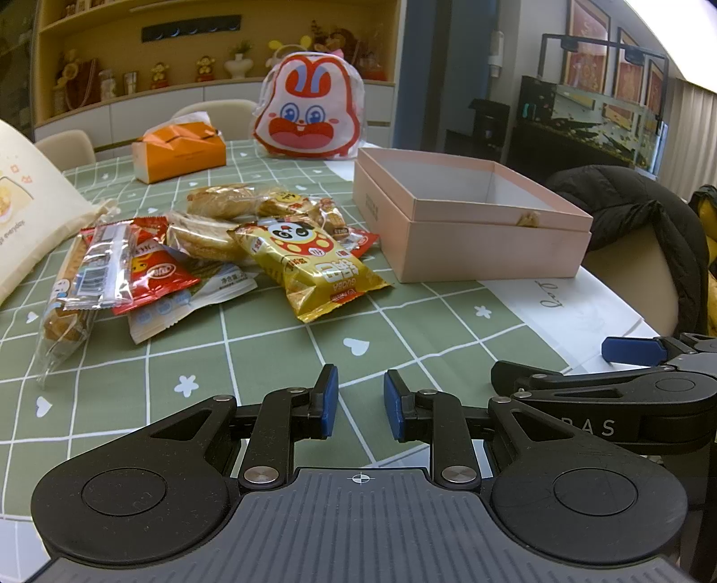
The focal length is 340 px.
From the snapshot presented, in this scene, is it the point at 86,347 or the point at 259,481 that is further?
the point at 86,347

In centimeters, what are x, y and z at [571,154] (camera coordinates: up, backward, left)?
(83.2, -154.6, -124.4)

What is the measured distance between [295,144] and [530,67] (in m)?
2.18

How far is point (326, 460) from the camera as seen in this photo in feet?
0.43

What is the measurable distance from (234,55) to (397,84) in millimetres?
767

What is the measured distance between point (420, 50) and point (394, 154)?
308.3 cm

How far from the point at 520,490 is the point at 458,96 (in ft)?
10.30

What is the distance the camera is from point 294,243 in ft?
0.73

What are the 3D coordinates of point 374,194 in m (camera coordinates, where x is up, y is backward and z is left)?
(0.095, -0.300, -0.015)

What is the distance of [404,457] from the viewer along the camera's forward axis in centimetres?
13.6

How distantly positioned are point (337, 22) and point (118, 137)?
1132mm

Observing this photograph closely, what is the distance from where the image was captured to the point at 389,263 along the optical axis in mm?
271

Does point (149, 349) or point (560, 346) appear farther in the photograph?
point (560, 346)

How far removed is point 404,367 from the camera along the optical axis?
7.09 inches

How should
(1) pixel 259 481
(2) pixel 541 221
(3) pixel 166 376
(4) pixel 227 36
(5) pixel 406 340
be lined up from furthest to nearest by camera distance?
(4) pixel 227 36 → (2) pixel 541 221 → (5) pixel 406 340 → (3) pixel 166 376 → (1) pixel 259 481

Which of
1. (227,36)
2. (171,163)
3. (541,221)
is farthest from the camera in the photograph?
(227,36)

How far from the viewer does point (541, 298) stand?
0.25 m

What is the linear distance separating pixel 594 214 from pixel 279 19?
1531 mm

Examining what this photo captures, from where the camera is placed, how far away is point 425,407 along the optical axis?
101 mm

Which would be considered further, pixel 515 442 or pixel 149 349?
pixel 149 349

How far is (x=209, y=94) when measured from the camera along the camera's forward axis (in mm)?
1055

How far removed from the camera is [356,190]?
0.38 meters

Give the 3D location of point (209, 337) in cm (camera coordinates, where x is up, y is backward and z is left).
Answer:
(-2.3, -18.5, 8.9)
